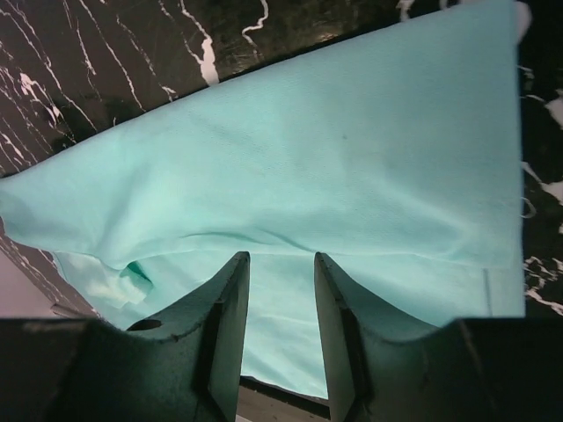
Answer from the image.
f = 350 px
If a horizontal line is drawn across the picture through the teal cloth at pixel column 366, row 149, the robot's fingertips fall below it.
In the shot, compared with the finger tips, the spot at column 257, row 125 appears higher.
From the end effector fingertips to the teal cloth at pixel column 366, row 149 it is 2.7in.
